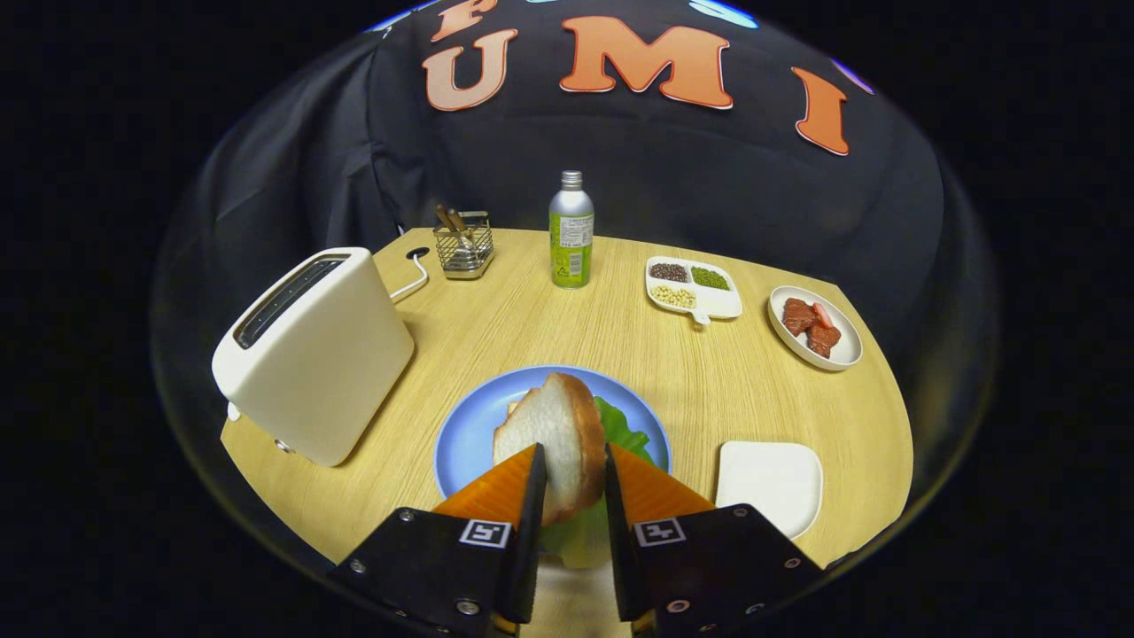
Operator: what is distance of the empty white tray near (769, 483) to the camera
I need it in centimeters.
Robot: 20cm
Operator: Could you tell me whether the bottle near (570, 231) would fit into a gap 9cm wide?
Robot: yes
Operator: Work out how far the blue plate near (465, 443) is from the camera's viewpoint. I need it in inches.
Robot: 9in
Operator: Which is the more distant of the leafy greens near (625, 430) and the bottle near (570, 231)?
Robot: the bottle
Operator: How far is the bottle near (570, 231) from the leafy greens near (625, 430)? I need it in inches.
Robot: 12in
